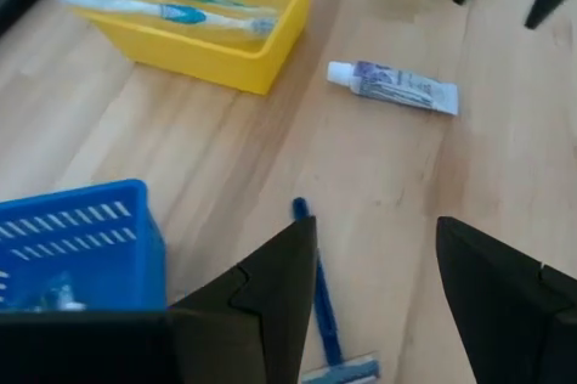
1. Exceeds 47 mm in width: the white mini tube? True or false?
False
2. I'd like the distance from the camera to the blue tray.
Approx. 228 mm
3. The length of the white mini tube is what?
Approx. 102 mm
